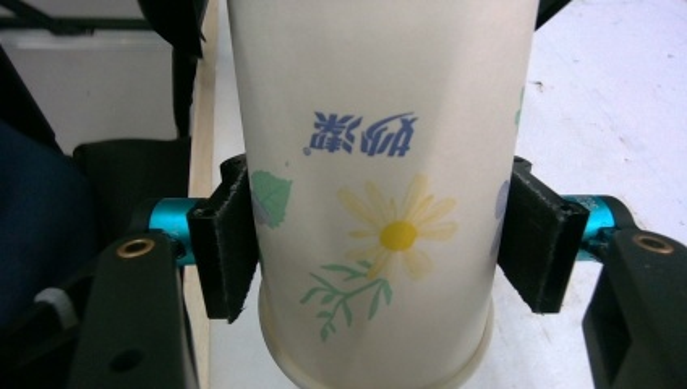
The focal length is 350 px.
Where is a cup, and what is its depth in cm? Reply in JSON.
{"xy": [381, 162], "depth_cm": 6.7}
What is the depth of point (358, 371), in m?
0.09
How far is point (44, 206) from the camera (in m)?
0.24
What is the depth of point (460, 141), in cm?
6.8
